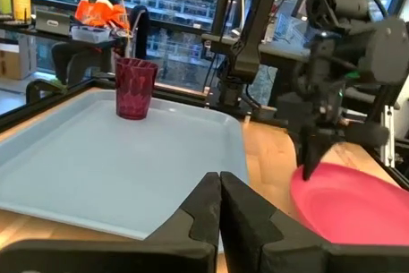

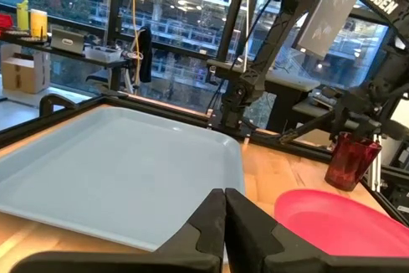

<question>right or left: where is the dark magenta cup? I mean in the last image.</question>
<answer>right</answer>
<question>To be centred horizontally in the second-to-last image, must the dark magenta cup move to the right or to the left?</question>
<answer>right</answer>
